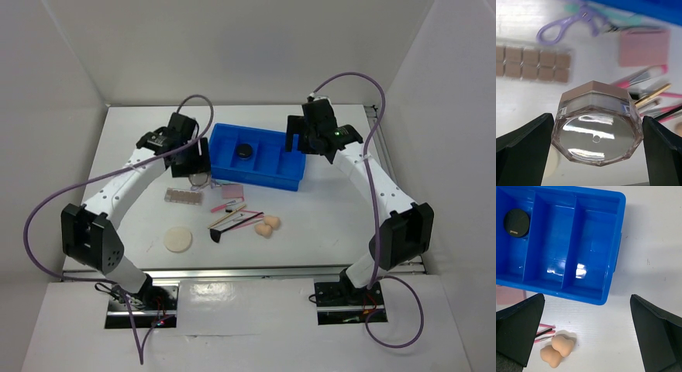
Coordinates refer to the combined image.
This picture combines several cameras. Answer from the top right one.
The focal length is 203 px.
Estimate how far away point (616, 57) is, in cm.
29.5
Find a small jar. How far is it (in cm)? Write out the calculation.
Pixel: (596, 145)
Endpoints: (591, 164), (609, 84)
Apparent size = sqrt((609 - 591)^2 + (164 - 84)^2) = 82 px
True size ≈ 6.4 cm
Distance = focal length * true size / apparent size = 203 * 6.4 / 82 = 15.8 cm
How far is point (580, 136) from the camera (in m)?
0.142
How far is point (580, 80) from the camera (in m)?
0.298
